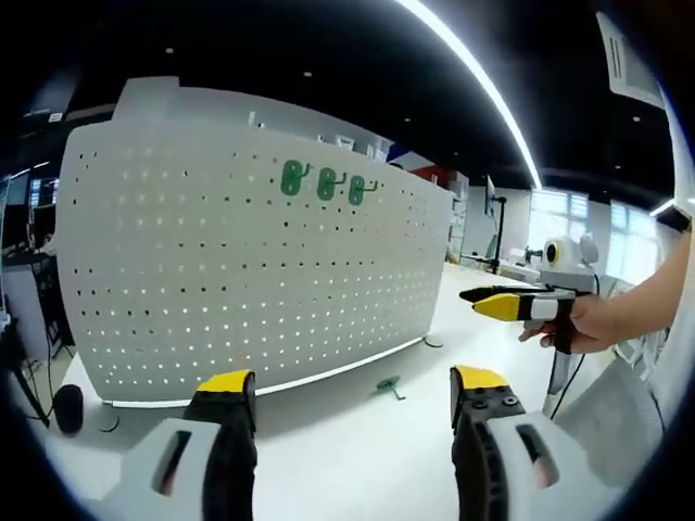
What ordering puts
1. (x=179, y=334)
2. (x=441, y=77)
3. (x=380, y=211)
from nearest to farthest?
1. (x=179, y=334)
2. (x=380, y=211)
3. (x=441, y=77)

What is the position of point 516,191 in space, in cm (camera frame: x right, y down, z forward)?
(417.9, -184.8, 448.8)

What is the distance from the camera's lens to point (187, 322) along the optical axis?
218 millimetres

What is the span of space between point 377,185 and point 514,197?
19.872 feet

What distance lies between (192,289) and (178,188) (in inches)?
4.51

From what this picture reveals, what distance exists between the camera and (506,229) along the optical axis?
470.9 centimetres

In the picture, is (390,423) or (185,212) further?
(390,423)

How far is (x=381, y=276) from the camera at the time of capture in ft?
1.312

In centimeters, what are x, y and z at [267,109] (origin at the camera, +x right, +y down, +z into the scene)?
(-104.1, -194.8, 225.8)

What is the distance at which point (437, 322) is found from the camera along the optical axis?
665 millimetres

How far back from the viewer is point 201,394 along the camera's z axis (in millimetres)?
67

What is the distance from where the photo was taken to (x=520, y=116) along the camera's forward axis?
207.7 centimetres

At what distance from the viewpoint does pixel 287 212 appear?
0.271 metres

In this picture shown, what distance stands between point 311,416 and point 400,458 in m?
0.140

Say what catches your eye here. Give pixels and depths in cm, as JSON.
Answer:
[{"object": "big white board", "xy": [255, 261], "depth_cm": 26.0}, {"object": "white table", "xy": [358, 456], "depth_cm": 21.2}]

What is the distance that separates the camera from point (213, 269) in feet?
0.754

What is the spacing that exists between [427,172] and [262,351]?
15.488 ft

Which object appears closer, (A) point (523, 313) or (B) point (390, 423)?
(A) point (523, 313)
